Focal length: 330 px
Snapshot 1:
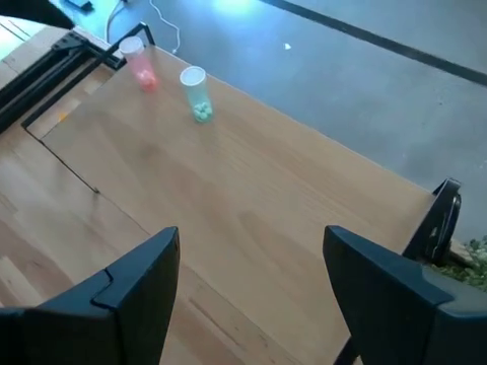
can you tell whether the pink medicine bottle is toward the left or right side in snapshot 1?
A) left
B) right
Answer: A)
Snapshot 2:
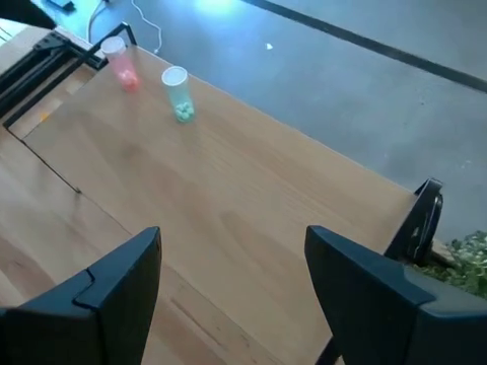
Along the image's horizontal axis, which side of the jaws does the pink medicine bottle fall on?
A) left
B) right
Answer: A)
